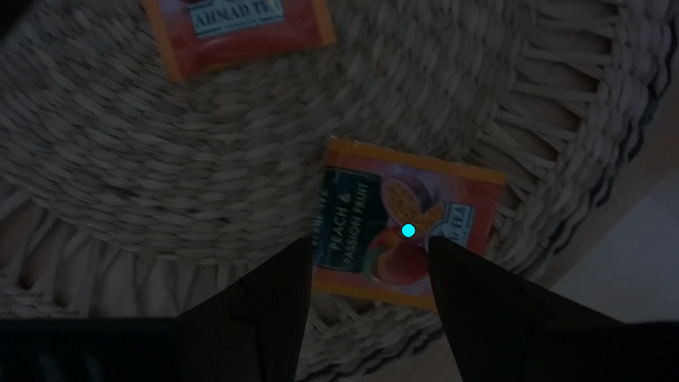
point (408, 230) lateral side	Right
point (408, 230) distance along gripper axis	3.4 centimetres
